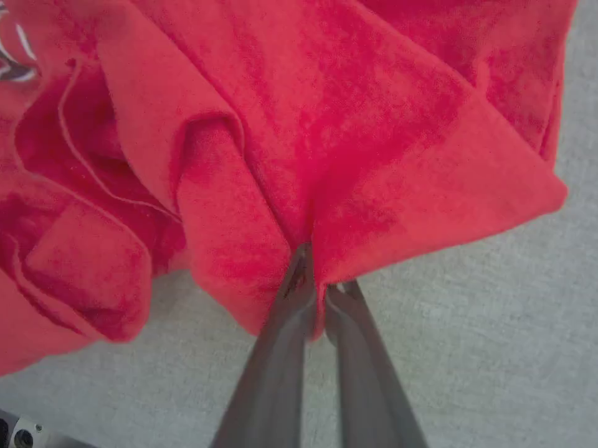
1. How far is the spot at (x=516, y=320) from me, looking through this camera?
12.4 centimeters
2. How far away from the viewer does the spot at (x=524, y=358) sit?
12.3 centimeters
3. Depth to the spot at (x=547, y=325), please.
12.5 centimeters
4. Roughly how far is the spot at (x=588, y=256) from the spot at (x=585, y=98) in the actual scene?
7.0 centimeters
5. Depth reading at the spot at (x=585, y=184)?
12.5 centimeters
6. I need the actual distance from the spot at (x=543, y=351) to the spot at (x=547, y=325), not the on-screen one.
1.1 centimeters
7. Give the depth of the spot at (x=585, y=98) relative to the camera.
12.7 centimeters
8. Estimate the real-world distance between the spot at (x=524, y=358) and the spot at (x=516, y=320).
1.6 centimeters
